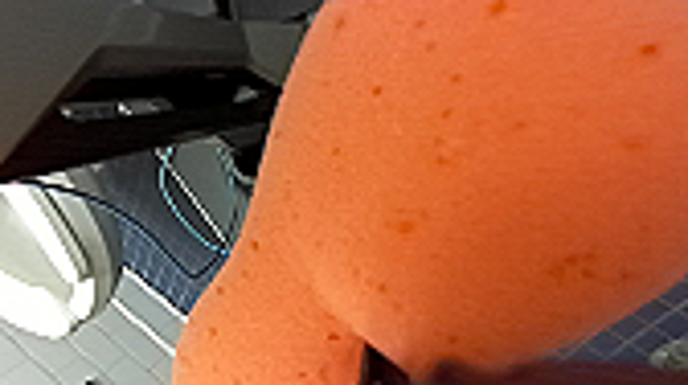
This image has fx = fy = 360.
Operator: How far from the camera would you say the spot at pixel x=210, y=182 is? Don't use digits.
Robot: fifty-two centimetres
Operator: Estimate depth: the spot at pixel x=202, y=124. Don't use digits.
Robot: twenty-three centimetres
Operator: I'm trying to figure out if the spot at pixel x=137, y=30 or the spot at pixel x=63, y=268 is closer to the camera. Which?
Robot: the spot at pixel x=137, y=30
Operator: For the log: distance between the spot at pixel x=210, y=182 and the spot at pixel x=112, y=317? Don't use digits.
Robot: eighty centimetres
Operator: Need depth of the spot at pixel x=34, y=247 from the camera. Don't use digits.
Robot: sixty-four centimetres
Operator: What's the range from the camera to the spot at pixel x=55, y=63? Don't use digits.
Robot: sixteen centimetres
Operator: If you measured straight from the spot at pixel x=34, y=247 to the spot at pixel x=63, y=268 with a ruler, what would you get? Don't use digits.
Robot: thirteen centimetres
Operator: The spot at pixel x=112, y=317 is how far from the camera? Don't use digits.
Robot: one hundred four centimetres
